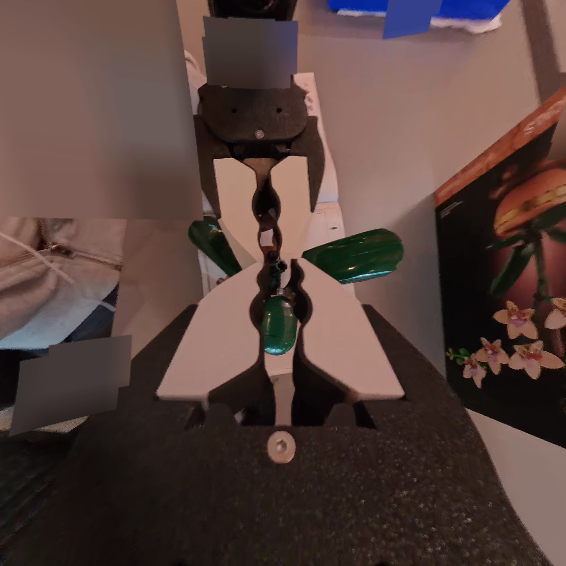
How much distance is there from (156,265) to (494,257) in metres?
0.347

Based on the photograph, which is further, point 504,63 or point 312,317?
point 504,63

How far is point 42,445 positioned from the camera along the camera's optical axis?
28.2cm

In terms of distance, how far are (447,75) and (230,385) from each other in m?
0.514

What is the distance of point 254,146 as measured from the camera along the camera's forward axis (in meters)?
0.166

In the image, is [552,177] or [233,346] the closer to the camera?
[233,346]

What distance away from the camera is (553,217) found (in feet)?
0.583

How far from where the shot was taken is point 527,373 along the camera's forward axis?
18.8cm

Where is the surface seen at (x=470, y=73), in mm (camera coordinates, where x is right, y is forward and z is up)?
(282, 357, 315)

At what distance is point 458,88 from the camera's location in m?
0.351

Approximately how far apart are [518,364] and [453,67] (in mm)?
428

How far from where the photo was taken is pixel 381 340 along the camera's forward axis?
0.079 meters

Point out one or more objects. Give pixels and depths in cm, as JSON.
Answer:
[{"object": "small green leaf", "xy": [279, 326], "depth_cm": 18.7}, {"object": "large green leaf", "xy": [352, 257], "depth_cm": 15.6}, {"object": "dark orchid set box", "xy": [505, 275], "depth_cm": 21.1}, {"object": "white instruction booklet", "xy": [329, 195], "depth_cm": 30.3}]

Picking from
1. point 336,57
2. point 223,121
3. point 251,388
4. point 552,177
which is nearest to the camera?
point 251,388

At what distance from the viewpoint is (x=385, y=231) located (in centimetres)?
15.5

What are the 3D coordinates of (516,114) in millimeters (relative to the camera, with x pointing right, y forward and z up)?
(344, 350, 249)

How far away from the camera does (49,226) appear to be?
0.240 m

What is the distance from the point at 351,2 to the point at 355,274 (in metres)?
0.448
